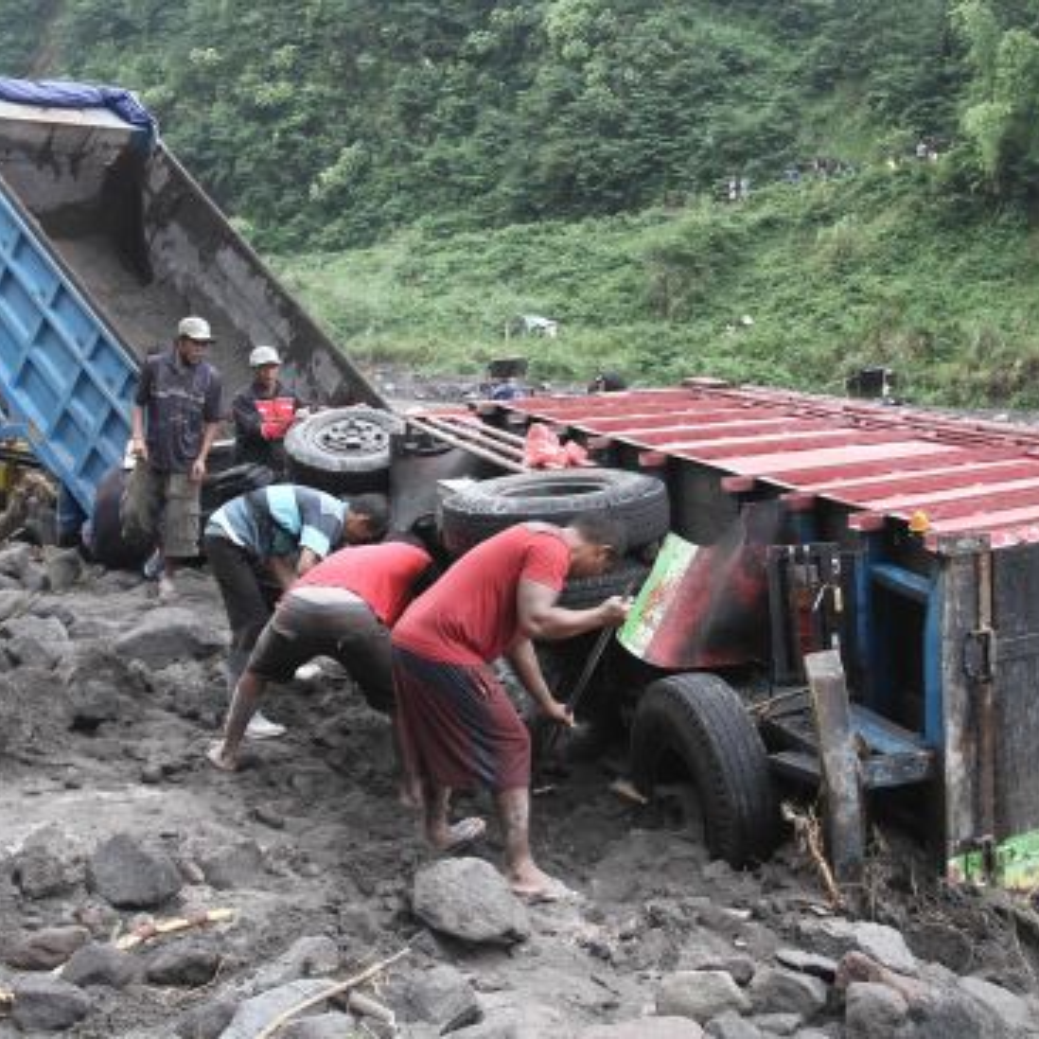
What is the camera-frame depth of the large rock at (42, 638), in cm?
731.6
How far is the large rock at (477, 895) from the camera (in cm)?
452.5
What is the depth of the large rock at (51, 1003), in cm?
390.4
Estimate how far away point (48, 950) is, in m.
4.28
